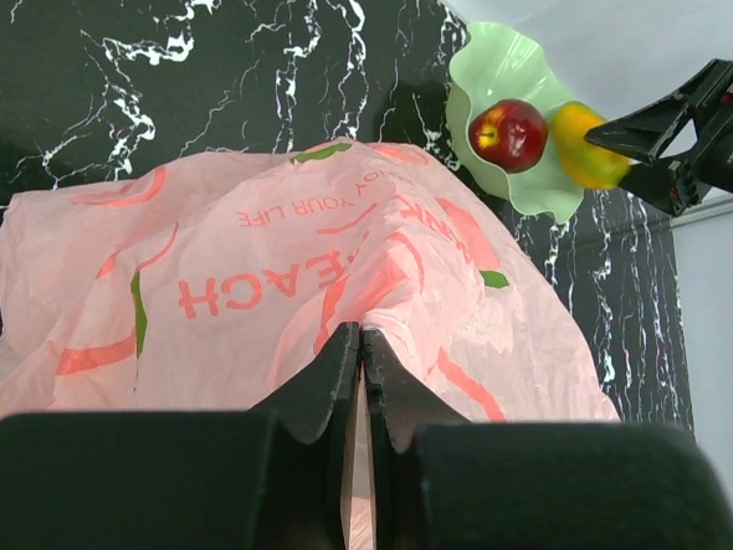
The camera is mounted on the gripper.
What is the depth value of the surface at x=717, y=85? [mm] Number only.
412

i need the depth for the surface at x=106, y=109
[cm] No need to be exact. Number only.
30

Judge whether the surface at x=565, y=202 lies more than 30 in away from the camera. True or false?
false

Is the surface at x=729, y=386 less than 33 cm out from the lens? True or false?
false

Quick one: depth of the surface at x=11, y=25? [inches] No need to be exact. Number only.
11

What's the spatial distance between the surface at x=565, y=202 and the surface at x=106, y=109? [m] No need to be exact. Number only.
0.44

